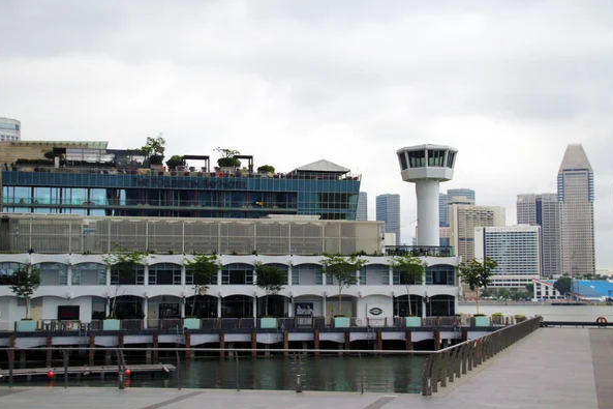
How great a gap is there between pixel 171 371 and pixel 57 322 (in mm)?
25046

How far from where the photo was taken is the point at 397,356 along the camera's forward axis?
32.4 meters

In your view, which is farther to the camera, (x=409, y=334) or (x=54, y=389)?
(x=409, y=334)

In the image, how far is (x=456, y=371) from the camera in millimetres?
31554

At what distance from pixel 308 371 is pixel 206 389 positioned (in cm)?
357

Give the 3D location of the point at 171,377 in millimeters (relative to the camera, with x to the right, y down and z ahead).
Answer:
(-8323, 10612, 50876)

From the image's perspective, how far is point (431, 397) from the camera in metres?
26.2

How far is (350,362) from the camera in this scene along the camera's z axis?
27.6m

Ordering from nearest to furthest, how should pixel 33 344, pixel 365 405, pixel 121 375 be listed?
pixel 365 405, pixel 121 375, pixel 33 344

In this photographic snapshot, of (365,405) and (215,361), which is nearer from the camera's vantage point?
(365,405)

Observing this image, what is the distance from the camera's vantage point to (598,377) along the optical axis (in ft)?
115

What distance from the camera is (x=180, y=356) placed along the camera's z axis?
2961cm

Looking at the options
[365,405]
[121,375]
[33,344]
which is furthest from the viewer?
[33,344]

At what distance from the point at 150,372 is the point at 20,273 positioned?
1242 inches

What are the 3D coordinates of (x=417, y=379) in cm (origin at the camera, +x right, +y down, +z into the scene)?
(641, 1012, 4795)

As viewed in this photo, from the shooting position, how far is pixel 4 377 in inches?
1853

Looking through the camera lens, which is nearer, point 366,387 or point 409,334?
point 366,387

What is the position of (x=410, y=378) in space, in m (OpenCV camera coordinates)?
(5.85, 9.73, 46.38)

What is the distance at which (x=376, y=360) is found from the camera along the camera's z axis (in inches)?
1165

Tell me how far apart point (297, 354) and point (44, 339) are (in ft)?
170

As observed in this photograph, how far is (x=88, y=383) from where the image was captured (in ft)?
118

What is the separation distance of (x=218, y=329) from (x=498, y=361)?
39451mm

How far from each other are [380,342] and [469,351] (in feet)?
146
